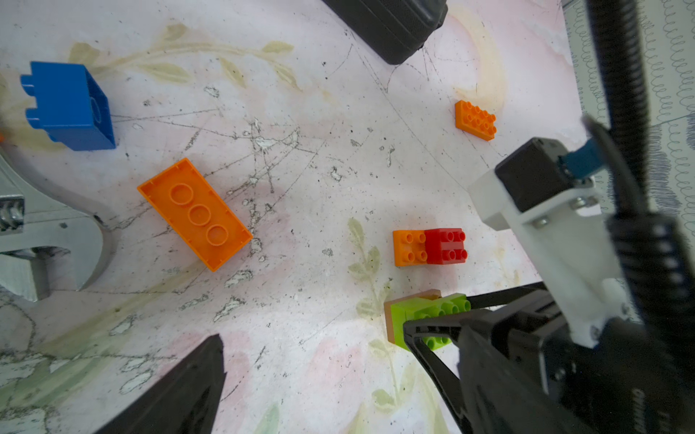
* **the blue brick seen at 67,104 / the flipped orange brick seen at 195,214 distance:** 7.4 cm
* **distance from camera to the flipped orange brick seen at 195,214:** 15.4 cm
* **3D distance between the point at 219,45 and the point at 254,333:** 20.3 cm
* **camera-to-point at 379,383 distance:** 20.8 cm
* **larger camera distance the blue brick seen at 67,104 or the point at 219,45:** the point at 219,45
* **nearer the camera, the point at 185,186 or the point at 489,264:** the point at 185,186
